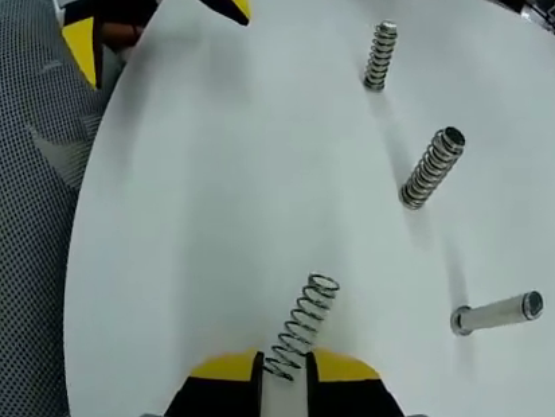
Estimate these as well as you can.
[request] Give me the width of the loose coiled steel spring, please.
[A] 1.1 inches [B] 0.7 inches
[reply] B
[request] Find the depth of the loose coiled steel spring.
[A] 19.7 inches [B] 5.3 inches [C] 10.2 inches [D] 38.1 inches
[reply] B
